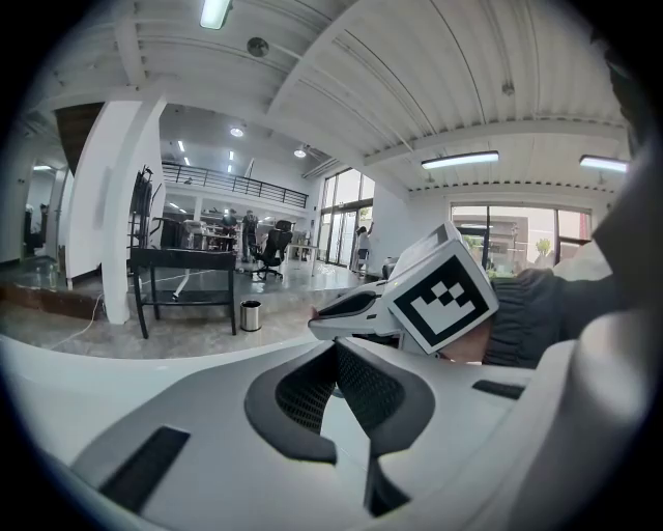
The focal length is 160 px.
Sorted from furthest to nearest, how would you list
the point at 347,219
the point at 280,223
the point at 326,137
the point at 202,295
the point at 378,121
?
the point at 347,219
the point at 280,223
the point at 326,137
the point at 378,121
the point at 202,295

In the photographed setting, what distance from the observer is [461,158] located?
4.783ft

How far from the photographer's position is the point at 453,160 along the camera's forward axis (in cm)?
156.4

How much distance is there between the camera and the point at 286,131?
1637 millimetres

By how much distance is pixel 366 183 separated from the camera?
189.72 inches

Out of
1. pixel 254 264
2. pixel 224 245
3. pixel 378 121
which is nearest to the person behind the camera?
pixel 378 121

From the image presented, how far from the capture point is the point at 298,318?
2.011 meters

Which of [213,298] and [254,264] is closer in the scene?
[213,298]

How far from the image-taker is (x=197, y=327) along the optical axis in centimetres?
129.4

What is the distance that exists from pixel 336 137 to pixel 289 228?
165.8cm

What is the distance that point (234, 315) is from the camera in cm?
137.9

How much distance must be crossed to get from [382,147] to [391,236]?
7.779ft

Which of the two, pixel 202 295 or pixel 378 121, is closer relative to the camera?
pixel 202 295

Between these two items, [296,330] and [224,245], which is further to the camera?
[224,245]

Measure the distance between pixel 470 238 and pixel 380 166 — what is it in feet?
8.330

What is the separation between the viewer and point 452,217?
3.097 m

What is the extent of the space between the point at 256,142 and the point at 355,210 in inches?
166.66

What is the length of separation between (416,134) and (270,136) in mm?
5037

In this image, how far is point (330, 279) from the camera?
3.446 metres

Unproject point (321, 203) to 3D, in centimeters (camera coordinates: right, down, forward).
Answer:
(-47.0, -237.6, 593.6)

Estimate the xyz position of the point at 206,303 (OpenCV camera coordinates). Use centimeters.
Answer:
(-119.3, 37.2, 121.5)

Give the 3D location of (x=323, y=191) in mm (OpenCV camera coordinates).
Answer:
(-392, -2895, 5900)

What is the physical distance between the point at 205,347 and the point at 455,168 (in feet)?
14.182
